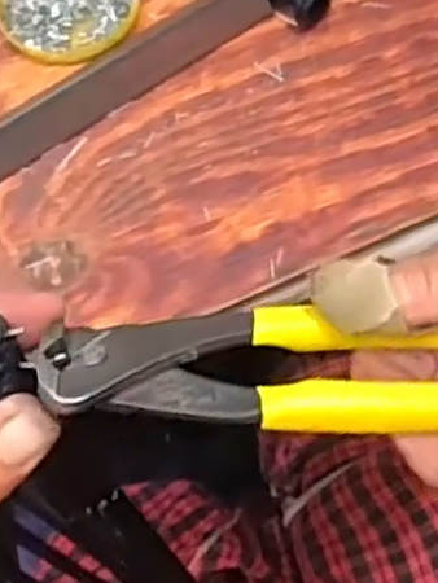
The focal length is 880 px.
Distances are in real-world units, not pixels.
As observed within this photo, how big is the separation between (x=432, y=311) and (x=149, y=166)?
9.95 inches

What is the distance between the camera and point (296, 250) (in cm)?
45.7

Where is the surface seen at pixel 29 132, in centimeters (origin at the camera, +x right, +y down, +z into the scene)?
(-10.3, -8.7, 48.2)

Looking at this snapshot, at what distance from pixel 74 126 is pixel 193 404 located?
27.7 centimetres

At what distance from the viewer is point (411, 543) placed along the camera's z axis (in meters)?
0.557

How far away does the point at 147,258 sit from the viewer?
0.464m

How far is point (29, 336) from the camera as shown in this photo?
0.821 ft

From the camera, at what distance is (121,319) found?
1.480 ft

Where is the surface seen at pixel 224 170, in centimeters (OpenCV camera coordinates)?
(0.3, -6.6, 47.4)

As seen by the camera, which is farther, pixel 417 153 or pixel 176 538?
pixel 176 538

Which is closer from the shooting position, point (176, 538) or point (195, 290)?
point (195, 290)

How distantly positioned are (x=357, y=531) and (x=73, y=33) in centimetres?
35.9

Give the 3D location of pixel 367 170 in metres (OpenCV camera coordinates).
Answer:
(0.080, -0.065, 0.465)

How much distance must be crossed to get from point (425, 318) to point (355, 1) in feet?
0.984

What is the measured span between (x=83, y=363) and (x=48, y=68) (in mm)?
302

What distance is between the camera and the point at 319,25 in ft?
1.624

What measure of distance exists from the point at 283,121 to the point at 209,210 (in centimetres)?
6.8

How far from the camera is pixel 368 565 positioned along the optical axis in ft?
1.831

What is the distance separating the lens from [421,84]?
479 millimetres

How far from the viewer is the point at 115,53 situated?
0.481 metres
